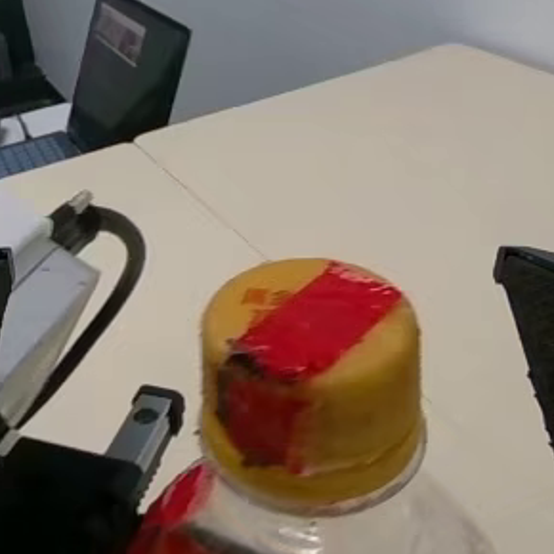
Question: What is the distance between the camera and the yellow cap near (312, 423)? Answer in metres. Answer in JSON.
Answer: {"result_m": 0.083}

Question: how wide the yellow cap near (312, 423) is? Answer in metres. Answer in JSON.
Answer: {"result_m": 0.025}

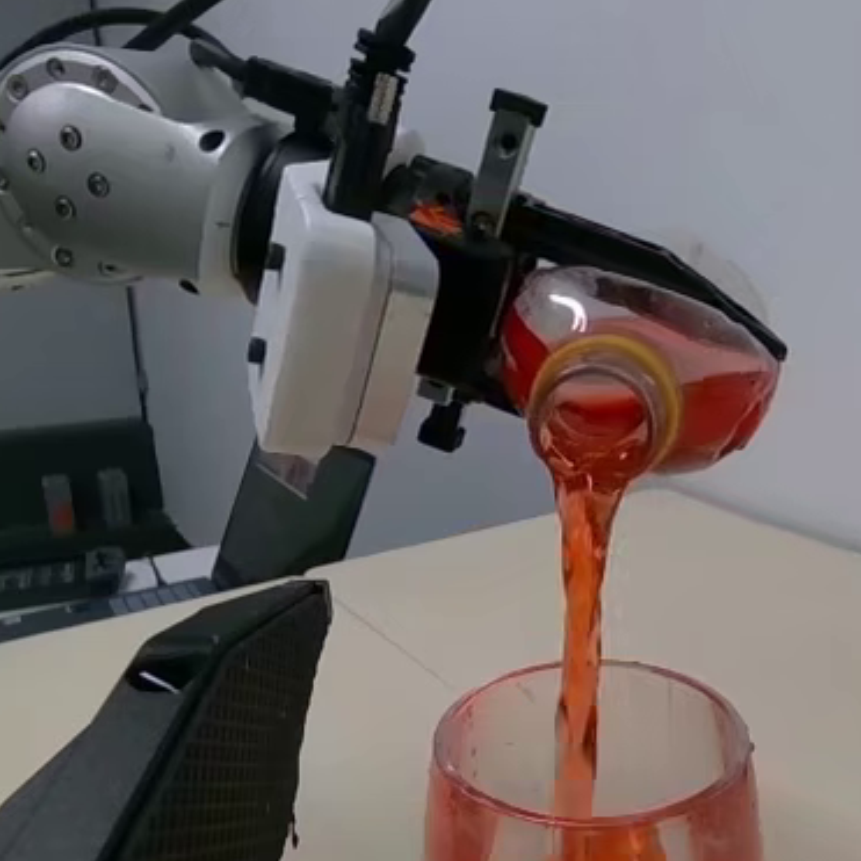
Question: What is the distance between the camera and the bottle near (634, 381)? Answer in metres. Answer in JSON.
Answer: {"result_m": 0.199}

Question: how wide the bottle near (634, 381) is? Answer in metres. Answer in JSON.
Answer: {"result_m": 0.064}

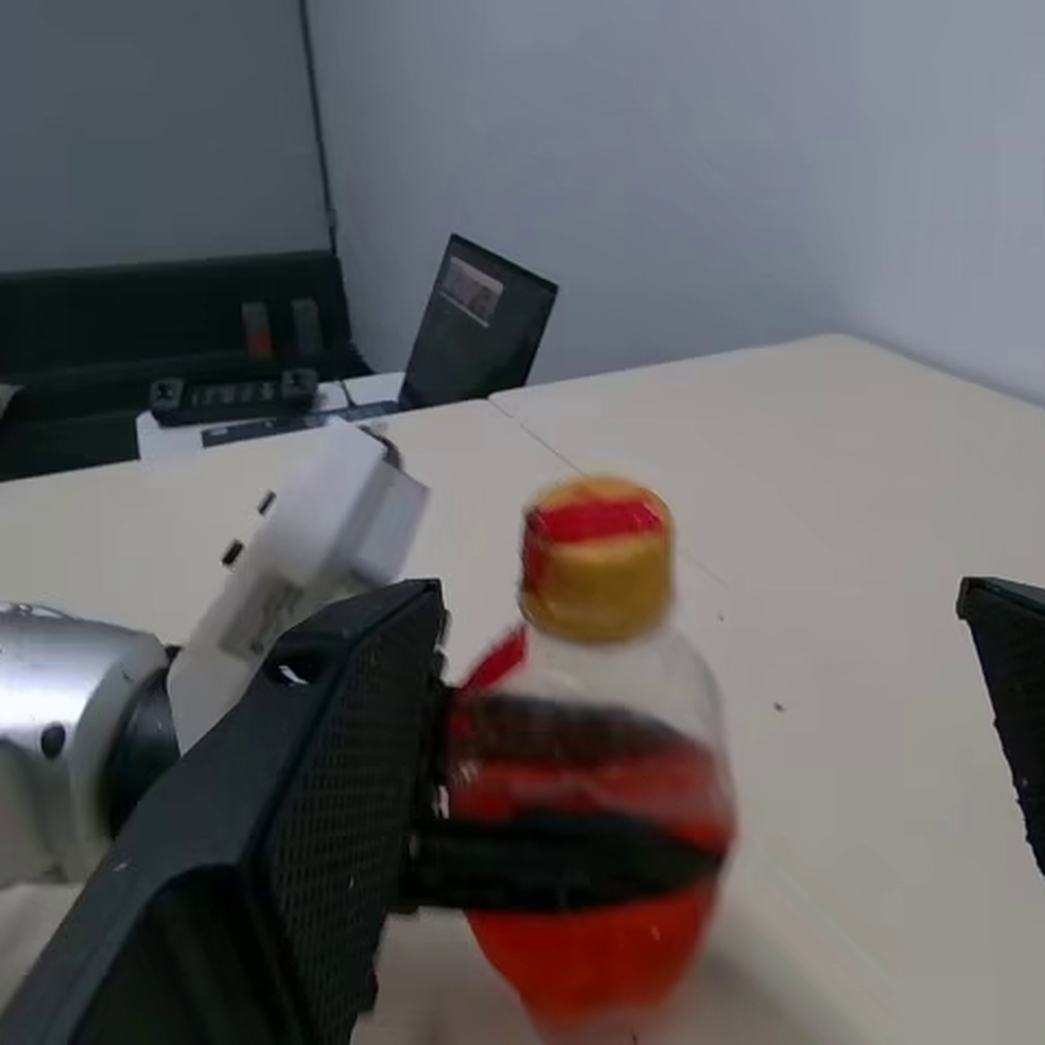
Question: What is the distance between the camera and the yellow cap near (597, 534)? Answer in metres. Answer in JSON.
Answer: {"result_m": 0.160}

